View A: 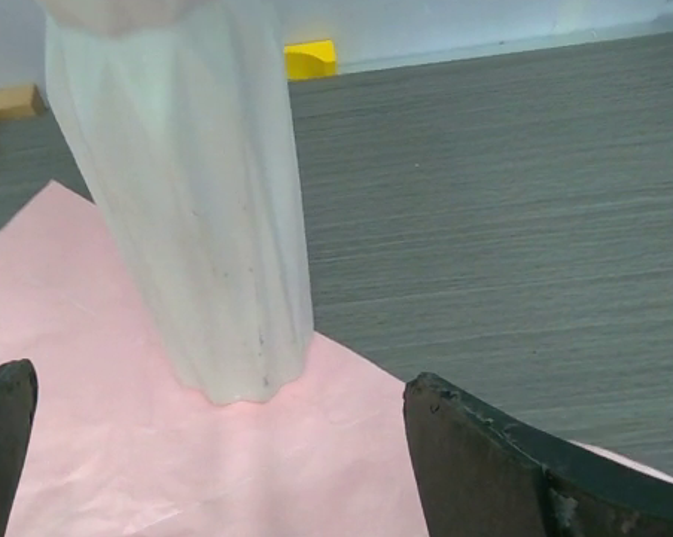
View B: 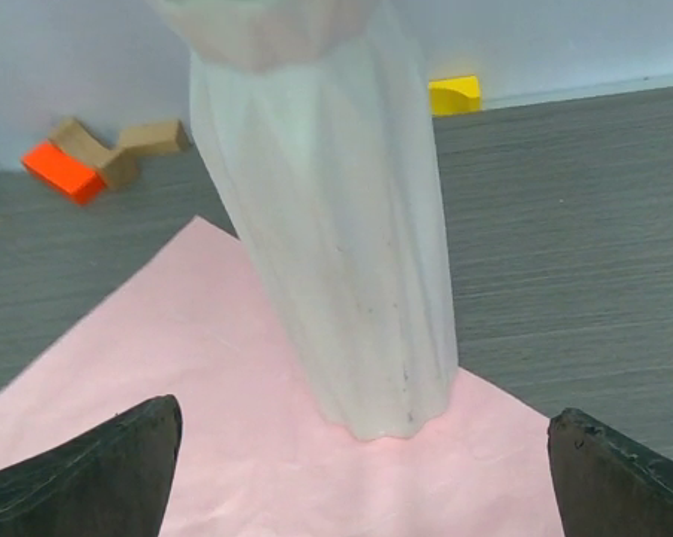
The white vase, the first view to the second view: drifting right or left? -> Right
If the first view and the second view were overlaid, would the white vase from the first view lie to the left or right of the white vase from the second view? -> Left
